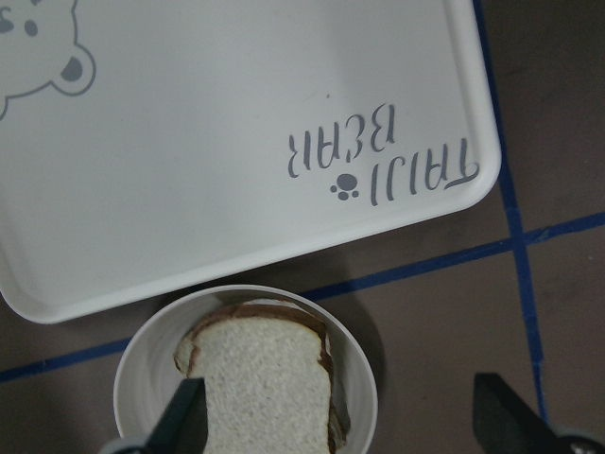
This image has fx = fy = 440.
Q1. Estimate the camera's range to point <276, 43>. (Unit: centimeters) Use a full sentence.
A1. Point <276, 43> appears at a camera distance of 30.2 centimeters.

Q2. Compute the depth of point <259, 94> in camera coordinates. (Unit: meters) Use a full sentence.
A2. Along the camera's viewing axis, point <259, 94> is 0.309 meters out.

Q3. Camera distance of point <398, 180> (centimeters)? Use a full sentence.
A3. In this image, the depth of point <398, 180> is roughly 31.9 centimeters.

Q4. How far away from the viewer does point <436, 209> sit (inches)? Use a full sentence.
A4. Point <436, 209> appears at a camera distance of 12.5 inches.

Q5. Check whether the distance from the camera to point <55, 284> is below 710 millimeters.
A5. Yep

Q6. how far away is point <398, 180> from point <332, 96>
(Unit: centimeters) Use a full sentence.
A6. The actual distance between point <332, 96> and point <398, 180> is close to 7.7 centimeters.

